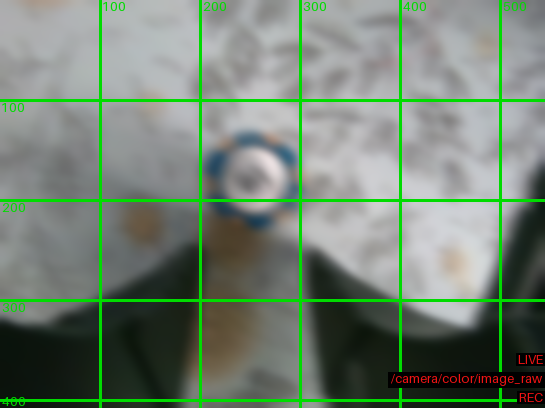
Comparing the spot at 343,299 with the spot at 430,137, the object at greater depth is the spot at 430,137.
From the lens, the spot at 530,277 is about 17.7 cm away.
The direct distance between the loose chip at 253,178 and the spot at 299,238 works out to 3.2 cm.
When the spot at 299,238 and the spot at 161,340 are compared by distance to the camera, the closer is the spot at 161,340.
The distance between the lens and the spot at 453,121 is 16.5 cm.
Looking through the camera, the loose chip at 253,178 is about 15.4 cm away.
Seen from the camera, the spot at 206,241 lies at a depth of 15.2 cm.
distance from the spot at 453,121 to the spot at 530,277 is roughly 8.3 cm
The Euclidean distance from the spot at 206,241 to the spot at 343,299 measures 7.8 cm.
